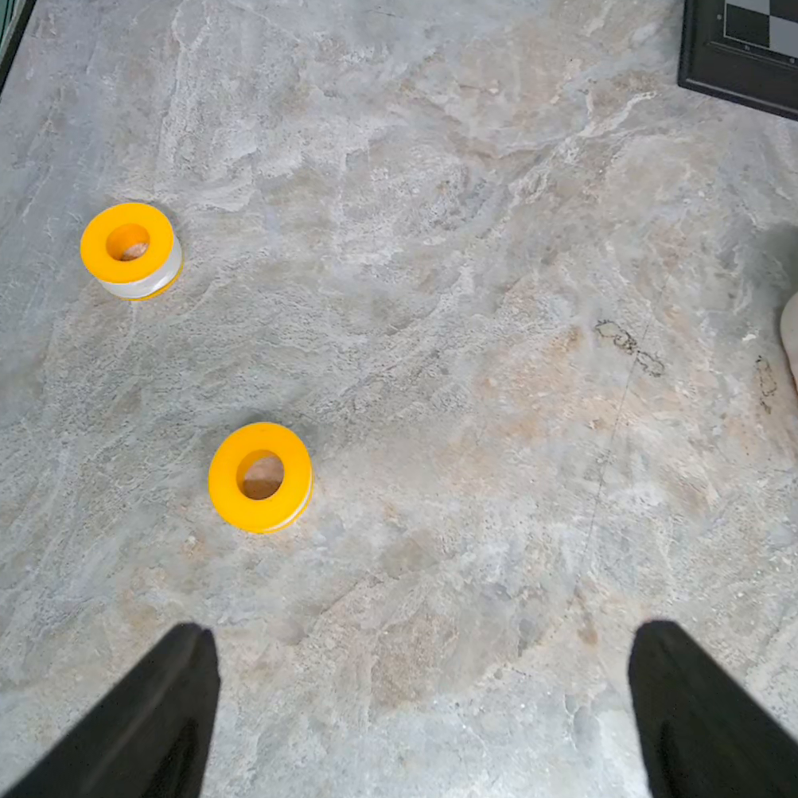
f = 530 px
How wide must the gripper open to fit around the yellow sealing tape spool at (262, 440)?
6.1 centimeters
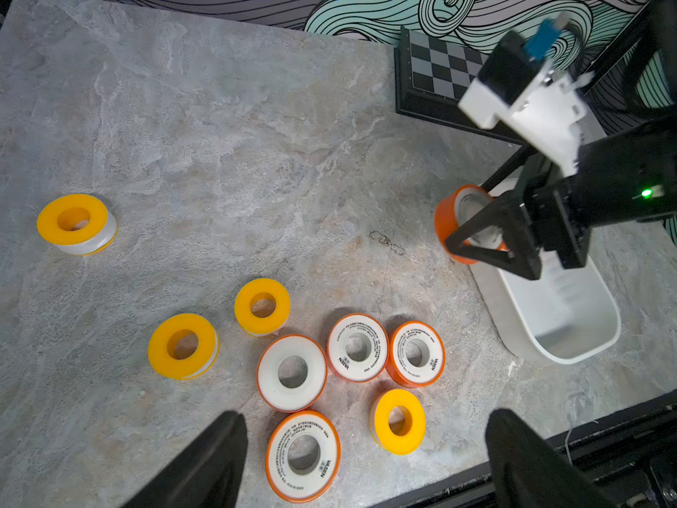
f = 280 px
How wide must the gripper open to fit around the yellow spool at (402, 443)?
6.2 centimeters
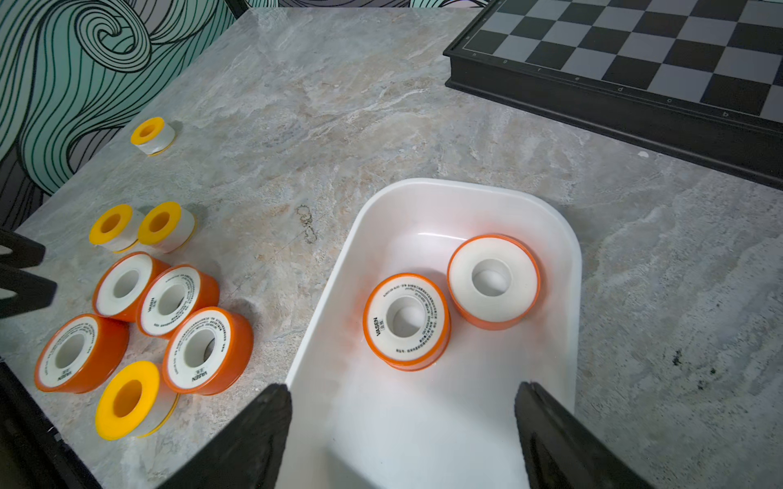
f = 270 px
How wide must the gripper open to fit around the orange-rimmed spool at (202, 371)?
7.8 centimeters
